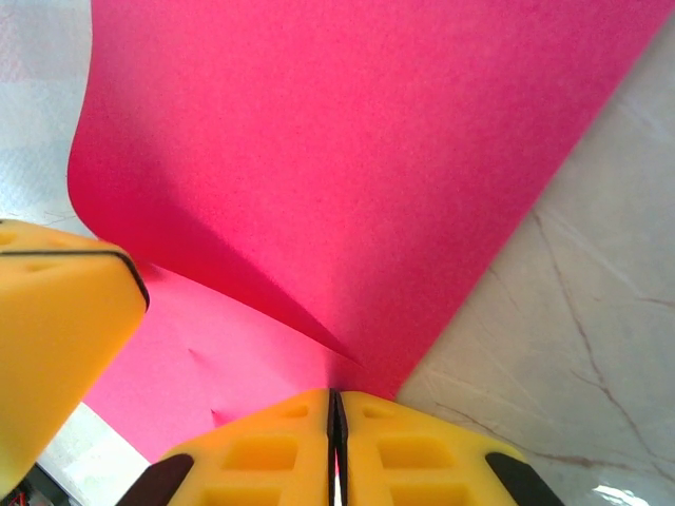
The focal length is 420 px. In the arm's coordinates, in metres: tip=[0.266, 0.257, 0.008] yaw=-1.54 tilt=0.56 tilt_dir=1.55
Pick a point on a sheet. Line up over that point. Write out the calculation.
Sheet: pixel (348, 157)
Spot straight below the gripper: (340, 409)
Gap right in the image ≈ 0.003 m
Gap up in the image ≈ 0.056 m
Image right, in the arm's axes = (cos(yaw), sin(yaw)) = (cos(-1.54), sin(-1.54)) = (0.031, -1.000)
Image up, in the arm's axes = (-sin(yaw), cos(yaw)) = (1.000, 0.031)
Move = gap right × image right + gap up × image up = 0.003 × (0.031, -1.000) + 0.056 × (1.000, 0.031) = (0.056, -0.001) m
New position = tip + move = (0.266, 0.257) + (0.056, -0.001) = (0.322, 0.256) m
Length of the move = √(0.056² + (-0.001)²) = 0.056 m
Lined up before the move (within 0.02 m)? 0.056 ≥ 0.02, so no
